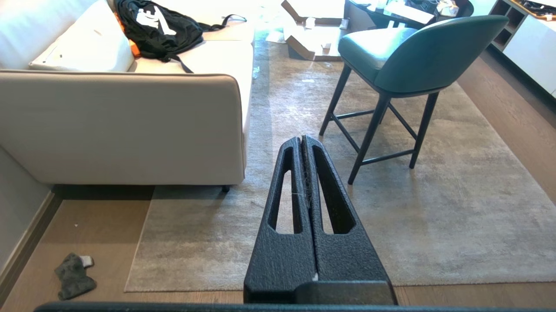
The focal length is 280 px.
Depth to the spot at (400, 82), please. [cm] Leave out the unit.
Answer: 102
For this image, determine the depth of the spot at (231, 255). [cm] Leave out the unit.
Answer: 114
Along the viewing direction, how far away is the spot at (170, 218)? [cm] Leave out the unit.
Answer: 124
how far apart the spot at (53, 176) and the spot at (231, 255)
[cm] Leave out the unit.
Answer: 78
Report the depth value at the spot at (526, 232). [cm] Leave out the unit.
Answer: 130
